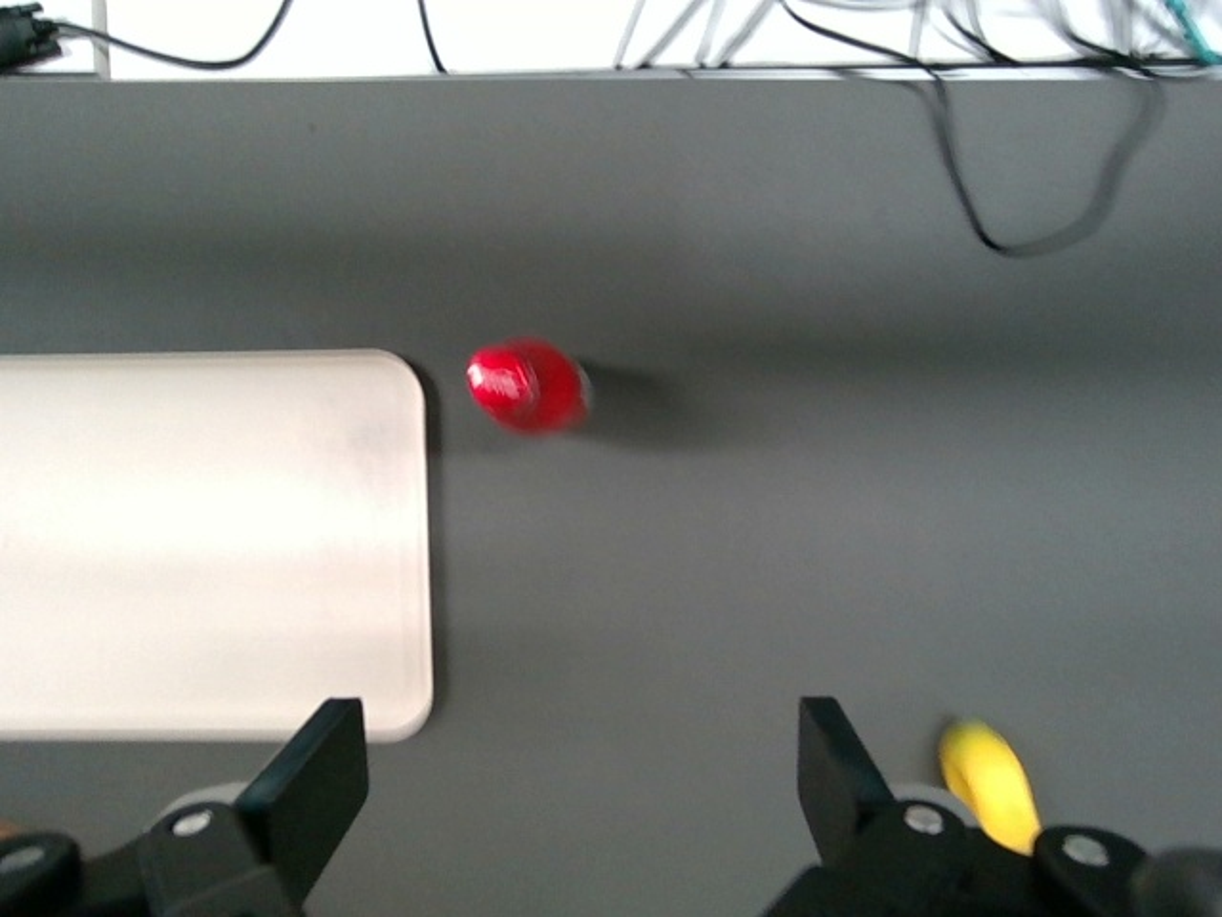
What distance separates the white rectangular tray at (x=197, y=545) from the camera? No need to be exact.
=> Its depth is about 52 centimeters.
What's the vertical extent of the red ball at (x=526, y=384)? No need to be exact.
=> I'd say 18 centimeters.
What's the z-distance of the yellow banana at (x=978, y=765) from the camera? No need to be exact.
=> Depth: 47 centimeters.
